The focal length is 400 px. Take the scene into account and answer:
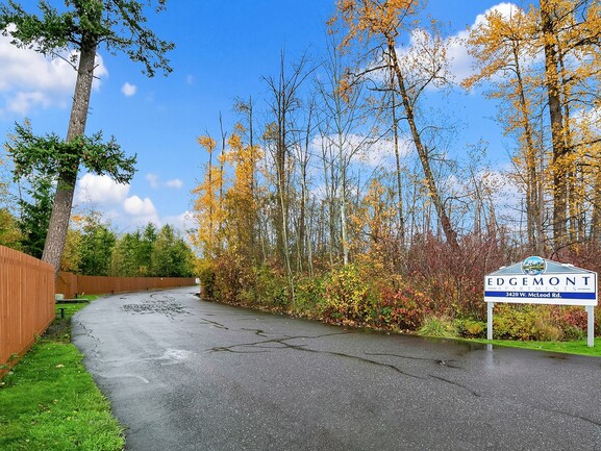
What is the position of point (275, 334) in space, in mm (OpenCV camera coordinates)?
(-616, 2702, 9795)

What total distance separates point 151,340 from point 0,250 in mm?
3875

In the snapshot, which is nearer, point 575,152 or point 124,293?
point 575,152

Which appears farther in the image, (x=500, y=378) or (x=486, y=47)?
(x=486, y=47)

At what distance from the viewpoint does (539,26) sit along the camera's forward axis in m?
14.1

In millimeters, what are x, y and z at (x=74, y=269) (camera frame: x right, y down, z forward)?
(-18329, 3552, 32329)

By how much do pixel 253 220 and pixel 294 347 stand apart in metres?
14.7

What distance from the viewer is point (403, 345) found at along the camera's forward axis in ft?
26.5

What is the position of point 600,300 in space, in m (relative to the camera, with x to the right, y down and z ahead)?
(8.21, 2.05, 10.77)

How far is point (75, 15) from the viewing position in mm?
12552

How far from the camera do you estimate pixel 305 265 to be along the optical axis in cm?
1911

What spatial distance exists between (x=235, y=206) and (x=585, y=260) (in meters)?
16.7

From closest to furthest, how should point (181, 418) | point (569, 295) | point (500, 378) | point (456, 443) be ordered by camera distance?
point (456, 443) → point (181, 418) → point (500, 378) → point (569, 295)

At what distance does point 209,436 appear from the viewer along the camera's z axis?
3.55 m

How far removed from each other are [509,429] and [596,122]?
551 inches

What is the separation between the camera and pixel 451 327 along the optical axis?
9388mm

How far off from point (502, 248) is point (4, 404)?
11678mm

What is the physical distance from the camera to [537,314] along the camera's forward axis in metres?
9.16

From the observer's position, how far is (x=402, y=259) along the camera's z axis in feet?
39.2

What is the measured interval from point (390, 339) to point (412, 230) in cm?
672

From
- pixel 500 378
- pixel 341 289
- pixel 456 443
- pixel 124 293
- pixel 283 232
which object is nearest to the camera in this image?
pixel 456 443

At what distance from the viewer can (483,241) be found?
35.2 ft
